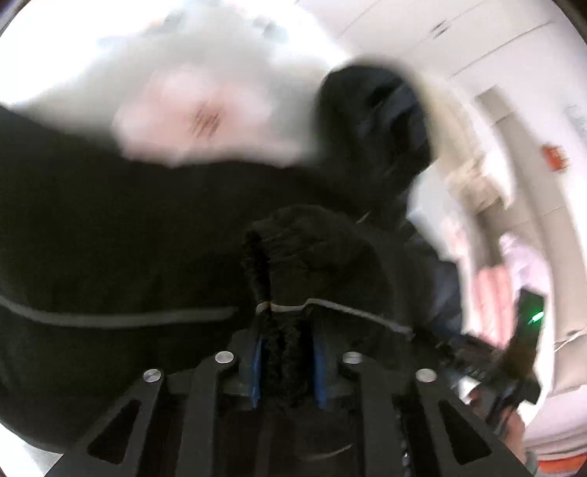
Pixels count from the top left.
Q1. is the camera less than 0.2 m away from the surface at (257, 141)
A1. no

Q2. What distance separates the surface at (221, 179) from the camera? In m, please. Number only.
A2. 0.21

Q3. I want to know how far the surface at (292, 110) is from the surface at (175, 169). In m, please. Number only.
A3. 0.21

